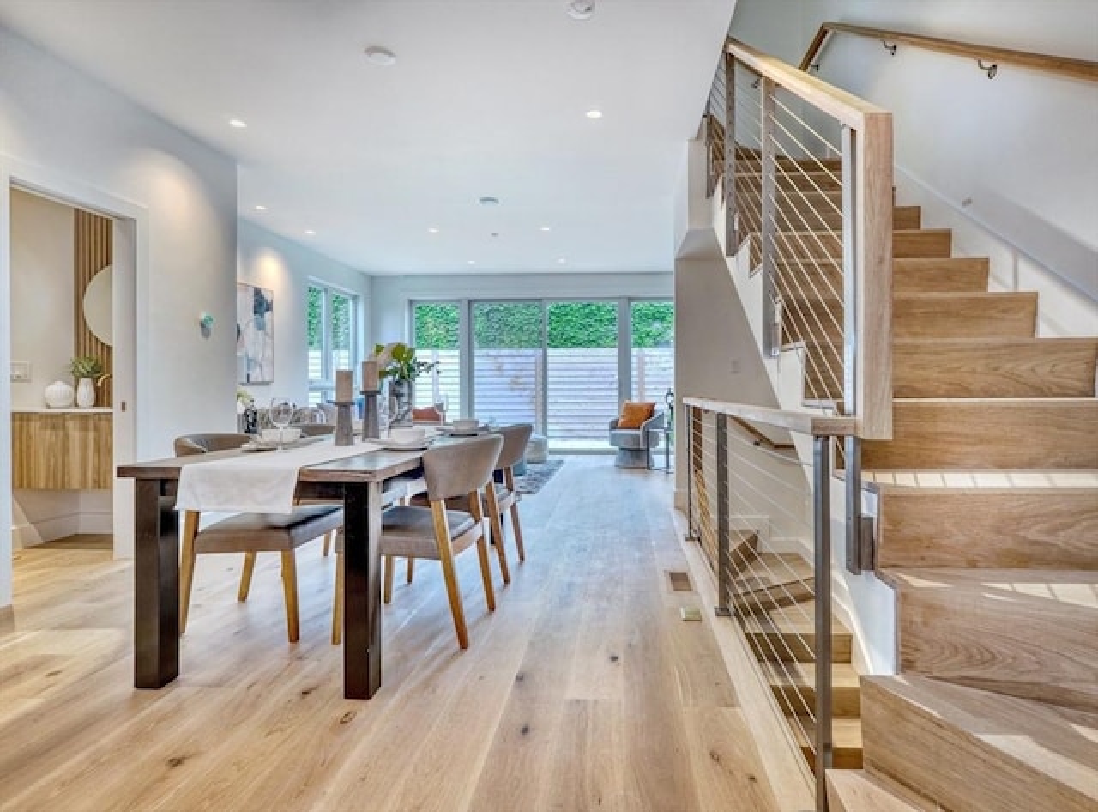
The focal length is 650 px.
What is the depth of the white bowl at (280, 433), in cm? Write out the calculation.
Edges: (261, 436), (301, 433)
Physical span ≈ 16.2 cm
Span in pixels = √((301 - 261)² + (436 - 433)²) = 40 px
Distance from the camera = focal length × physical span / span in pixels = 650 × 16.2 / 40 = 263.2 cm
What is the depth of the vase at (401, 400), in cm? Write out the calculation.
Edges: (401, 380), (400, 425)
Physical span ≈ 22.2 cm
Span in pixels = √((401 - 400)² + (425 - 380)²) = 45 px
Distance from the camera = focal length × physical span / span in pixels = 650 × 22.2 / 45 = 320.7 cm
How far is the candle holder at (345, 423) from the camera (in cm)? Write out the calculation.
Edges: (343, 400), (344, 445)
Physical span ≈ 18.5 cm
Span in pixels = √((344 - 343)² + (445 - 400)²) = 45 px
Distance from the camera = focal length × physical span / span in pixels = 650 × 18.5 / 45 = 267.2 cm
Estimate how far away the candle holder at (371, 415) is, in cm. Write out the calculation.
Edges: (371, 390), (371, 439)
Physical span ≈ 21.4 cm
Span in pixels = 439 - 390 = 49 px
Distance from the camera = focal length × physical span / span in pixels = 650 × 21.4 / 49 = 283.9 cm
